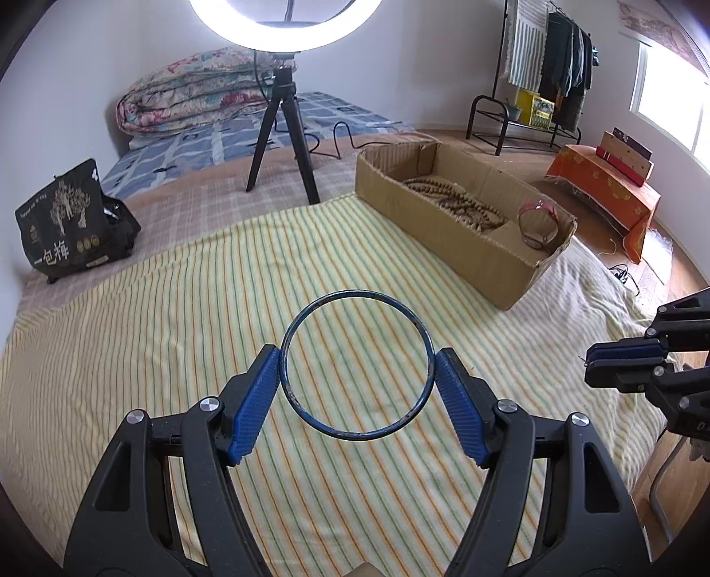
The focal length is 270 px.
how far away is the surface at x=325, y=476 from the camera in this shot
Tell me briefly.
Around 14.3 cm.
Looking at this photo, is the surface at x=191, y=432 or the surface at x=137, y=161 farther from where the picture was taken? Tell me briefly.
the surface at x=137, y=161
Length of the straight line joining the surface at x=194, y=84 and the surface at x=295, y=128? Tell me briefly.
Looks like 85.5 cm.
